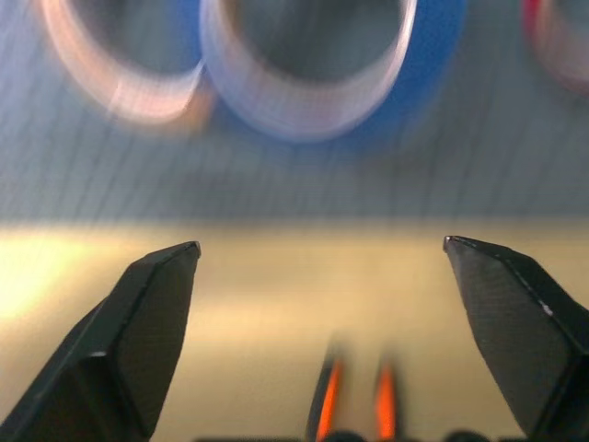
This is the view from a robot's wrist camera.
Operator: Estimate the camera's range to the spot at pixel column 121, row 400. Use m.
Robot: roughly 0.064 metres
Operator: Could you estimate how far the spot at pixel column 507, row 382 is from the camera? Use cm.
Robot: roughly 7.6 centimetres
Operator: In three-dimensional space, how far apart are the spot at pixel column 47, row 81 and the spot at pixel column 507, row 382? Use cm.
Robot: roughly 28.6 centimetres
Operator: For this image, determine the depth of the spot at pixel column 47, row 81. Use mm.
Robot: roughly 233 millimetres
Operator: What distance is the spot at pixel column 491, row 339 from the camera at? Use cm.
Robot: roughly 8.2 centimetres
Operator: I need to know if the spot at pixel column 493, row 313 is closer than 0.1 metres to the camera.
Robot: yes
